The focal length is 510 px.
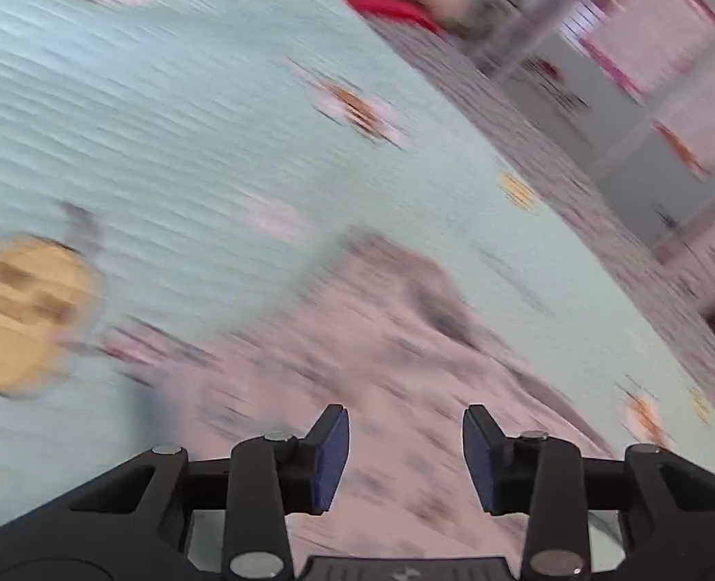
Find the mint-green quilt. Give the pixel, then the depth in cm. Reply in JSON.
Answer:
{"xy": [154, 116], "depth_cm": 34.5}

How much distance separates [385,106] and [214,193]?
15.48 inches

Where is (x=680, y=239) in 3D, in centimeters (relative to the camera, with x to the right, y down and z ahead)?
(165.1, -26.9, 223.5)

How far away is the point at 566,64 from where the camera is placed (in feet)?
6.898

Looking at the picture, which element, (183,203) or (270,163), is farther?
(270,163)

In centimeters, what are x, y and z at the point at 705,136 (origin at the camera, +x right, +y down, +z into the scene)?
(166.6, -76.3, 196.9)

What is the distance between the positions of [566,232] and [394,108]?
0.427m

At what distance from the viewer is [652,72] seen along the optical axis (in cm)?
195.0

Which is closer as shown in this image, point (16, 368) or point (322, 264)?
point (16, 368)

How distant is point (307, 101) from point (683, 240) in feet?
7.980

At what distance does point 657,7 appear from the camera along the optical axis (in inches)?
70.84

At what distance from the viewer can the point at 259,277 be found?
0.323m

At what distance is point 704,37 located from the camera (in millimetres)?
1763

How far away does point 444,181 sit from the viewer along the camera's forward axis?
2.077 feet

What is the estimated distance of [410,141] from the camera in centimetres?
63.8

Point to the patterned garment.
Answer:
(414,377)

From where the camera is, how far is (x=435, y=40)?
134.8cm

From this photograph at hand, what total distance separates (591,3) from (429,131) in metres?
1.901

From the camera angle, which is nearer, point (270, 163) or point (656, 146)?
point (270, 163)
